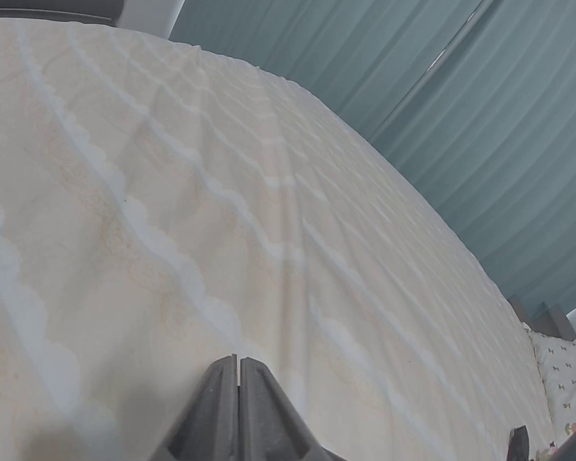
1. How far into the scene is the spot at pixel x=243, y=48, counting from the camera?
142.7cm
2. How far into the scene is the spot at pixel x=363, y=193, counting from the camera?
44.7cm
3. How far into the scene is the spot at pixel x=414, y=210, counting from the camera?
68.3cm
4. How far into the scene is the spot at pixel x=9, y=287, counting from the camera?
6.5cm
5. How far into the scene is the spot at pixel x=354, y=217, counting from the camera?
34.0cm
6. How far into the scene is the spot at pixel x=352, y=42, counting from the camera?
119.0cm
